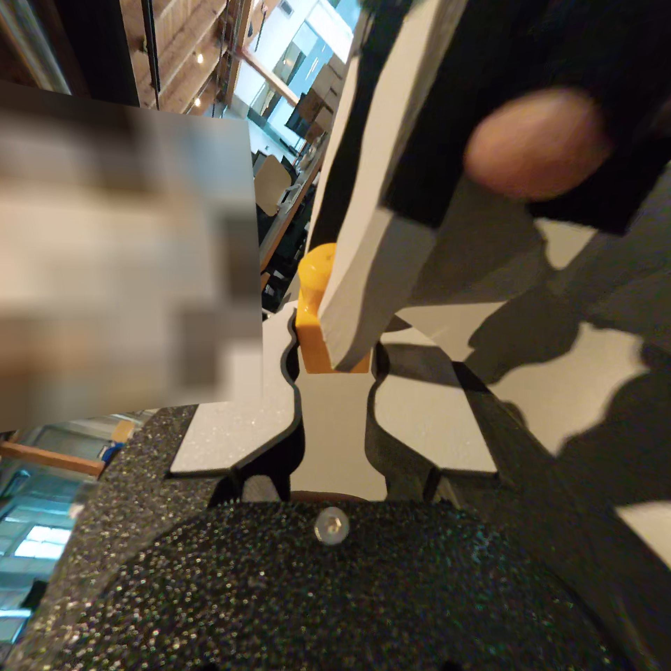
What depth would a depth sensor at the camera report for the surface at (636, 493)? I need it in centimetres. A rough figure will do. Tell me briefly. 10 centimetres.
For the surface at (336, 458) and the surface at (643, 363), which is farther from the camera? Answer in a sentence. The surface at (336, 458) is farther.
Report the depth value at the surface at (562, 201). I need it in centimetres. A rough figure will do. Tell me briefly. About 7 centimetres from the camera.
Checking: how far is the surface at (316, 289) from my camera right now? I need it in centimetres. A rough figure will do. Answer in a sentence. It's 10 centimetres away.
